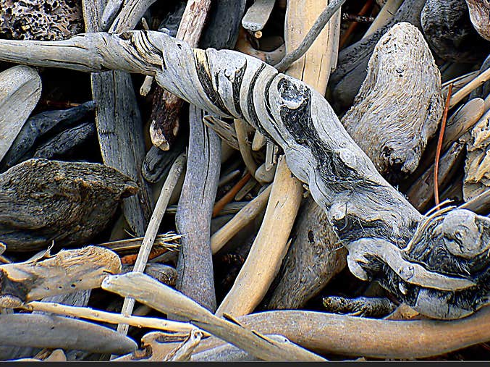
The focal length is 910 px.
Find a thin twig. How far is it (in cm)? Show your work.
Position in the image: (153, 229)
Endpoints: (117, 331), (181, 154)
Size in pixels = √((181 − 117)² + (331 − 154)²) = 188 px
Real size ≈ 14.0 cm
Depth = focal length × real size ÷ size in pixels = 910 × 14.0 ÷ 188 = 67.8 cm
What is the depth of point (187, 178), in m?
0.697
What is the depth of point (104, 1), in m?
0.738
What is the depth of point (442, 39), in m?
0.722
